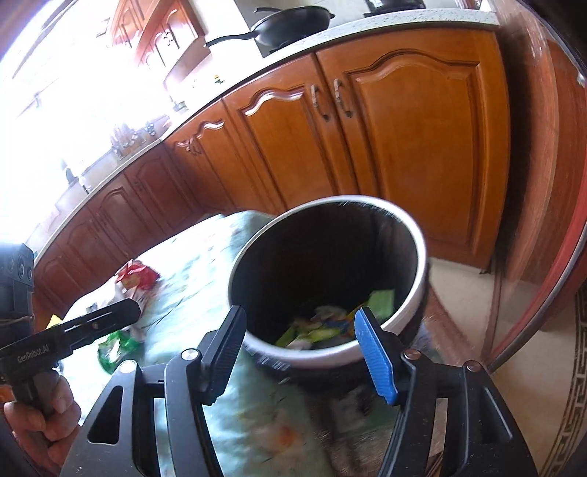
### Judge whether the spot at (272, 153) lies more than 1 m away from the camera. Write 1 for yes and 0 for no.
0

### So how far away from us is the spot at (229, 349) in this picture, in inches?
It's about 3.4 in away.

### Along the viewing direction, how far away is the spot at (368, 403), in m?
0.150 m from the camera.

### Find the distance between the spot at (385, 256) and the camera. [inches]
10.1 in from the camera.

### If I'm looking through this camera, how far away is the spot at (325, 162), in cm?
Depth: 64.5 cm.

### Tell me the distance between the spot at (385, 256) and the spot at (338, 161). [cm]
About 44.7 cm, straight-line.

